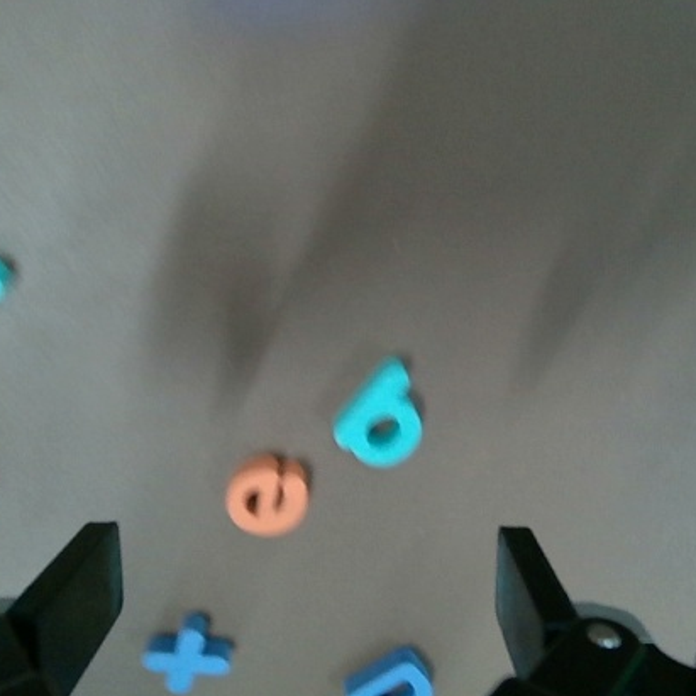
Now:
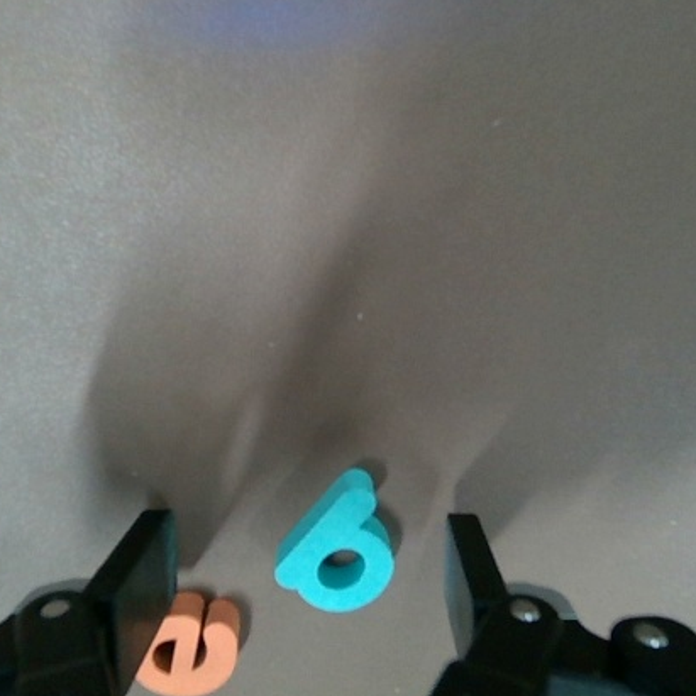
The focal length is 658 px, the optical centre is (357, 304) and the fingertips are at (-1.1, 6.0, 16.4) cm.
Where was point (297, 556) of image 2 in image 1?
[348, 421]
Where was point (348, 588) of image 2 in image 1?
[388, 447]
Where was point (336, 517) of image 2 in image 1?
[377, 391]
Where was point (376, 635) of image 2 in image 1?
[409, 486]
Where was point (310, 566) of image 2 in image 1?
[359, 429]
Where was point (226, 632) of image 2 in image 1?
[298, 482]
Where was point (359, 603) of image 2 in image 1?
[398, 458]
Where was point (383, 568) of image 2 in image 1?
[414, 430]
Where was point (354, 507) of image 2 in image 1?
[391, 384]
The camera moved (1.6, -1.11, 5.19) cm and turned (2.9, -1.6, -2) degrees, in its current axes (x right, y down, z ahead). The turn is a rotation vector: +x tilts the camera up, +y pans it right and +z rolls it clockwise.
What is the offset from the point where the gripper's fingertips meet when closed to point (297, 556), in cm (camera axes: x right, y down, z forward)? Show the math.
In image 1: (348, 421)
Lens distortion: small
With the camera's turn undone = (348, 421) rotated by (-2.9, 1.6, 2) degrees = (362, 456)
Shift in y = 456 − 556 = -100 px
Pixels from centre = 456 − 304 = 152 px
Depth = (focal length × move down − pixels from centre × move ahead) / shift = (658 × (-1.11) − 152 × 5.19) / (-100) = (-730.38 − 788.88) / (-100) = -1519.26 / (-100) = 15.2 cm
Right of the camera = (x − centre x) × depth / focal length = (297 − 357) × 15.2 / 658 = -1.4 cm
Down from the camera = (y − centre y) × depth / focal length = (556 − 304) × 15.2 / 658 = 5.8 cm
Offset = (right, down, depth) − fingertips = (-1.4, 5.8, 15.2) − (-1.1, 6.0, 16.4) = (-0.3, -0.2, -1.2) cm
Between the fingers? yes
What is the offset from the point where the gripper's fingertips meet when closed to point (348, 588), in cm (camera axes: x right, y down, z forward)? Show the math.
In image 1: (388, 447)
Lens distortion: small
With the camera's turn undone = (388, 447) rotated by (-2.9, 1.6, 2) degrees = (401, 484)
Shift in y = 484 − 588 = -104 px
Pixels from centre = 484 − 304 = 180 px
Depth = (focal length × move down − pixels from centre × move ahead) / shift = (658 × (-1.11) − 180 × 5.19) / (-104) = (-730.38 − 934.2) / (-104) = -1664.58 / (-104) = 16.0 cm
Right of the camera = (x − centre x) × depth / focal length = (348 − 357) × 16.0 / 658 = -0.2 cm
Down from the camera = (y − centre y) × depth / focal length = (588 − 304) × 16.0 / 658 = 6.9 cm
Offset = (right, down, depth) − fingertips = (-0.2, 6.9, 16.0) − (-1.1, 6.0, 16.4) = (0.9, 0.9, -0.4) cm
Between the fingers? yes
